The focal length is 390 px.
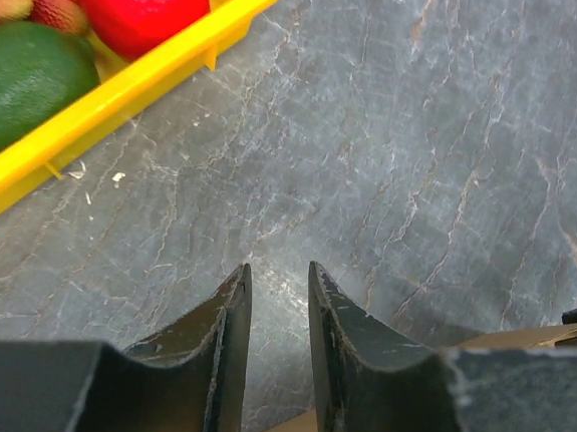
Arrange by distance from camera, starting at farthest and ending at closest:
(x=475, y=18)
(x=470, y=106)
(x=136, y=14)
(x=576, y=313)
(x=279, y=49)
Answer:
1. (x=475, y=18)
2. (x=470, y=106)
3. (x=279, y=49)
4. (x=576, y=313)
5. (x=136, y=14)

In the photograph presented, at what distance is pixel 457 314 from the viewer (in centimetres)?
30.0

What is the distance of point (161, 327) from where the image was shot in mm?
246

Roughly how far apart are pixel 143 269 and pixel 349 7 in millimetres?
267

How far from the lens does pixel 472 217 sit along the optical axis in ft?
1.051

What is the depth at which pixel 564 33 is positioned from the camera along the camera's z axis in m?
0.391

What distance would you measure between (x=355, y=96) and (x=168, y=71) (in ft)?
0.503

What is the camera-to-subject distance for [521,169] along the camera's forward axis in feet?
1.126

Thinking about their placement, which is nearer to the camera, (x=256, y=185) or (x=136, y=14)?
(x=136, y=14)

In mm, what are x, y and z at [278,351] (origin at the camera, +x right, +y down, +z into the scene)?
(-7, 91, 261)

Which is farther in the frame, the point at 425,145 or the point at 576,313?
the point at 425,145

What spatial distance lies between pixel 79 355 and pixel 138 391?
11 mm

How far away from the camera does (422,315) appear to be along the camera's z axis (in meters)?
0.292

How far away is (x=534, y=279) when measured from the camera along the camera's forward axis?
1.062ft

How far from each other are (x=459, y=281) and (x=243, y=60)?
237 millimetres

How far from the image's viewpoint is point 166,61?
0.706 feet

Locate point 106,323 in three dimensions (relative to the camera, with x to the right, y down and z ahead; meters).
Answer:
(-0.112, 0.066, 0.238)

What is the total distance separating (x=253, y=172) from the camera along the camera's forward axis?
28.1 cm

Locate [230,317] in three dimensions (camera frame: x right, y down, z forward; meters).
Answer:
(-0.014, 0.024, 0.093)

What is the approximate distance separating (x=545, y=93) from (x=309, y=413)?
0.352 meters

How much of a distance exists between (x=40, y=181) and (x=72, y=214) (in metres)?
0.027

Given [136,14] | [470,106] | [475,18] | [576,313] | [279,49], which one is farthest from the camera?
[475,18]

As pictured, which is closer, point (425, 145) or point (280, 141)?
point (280, 141)
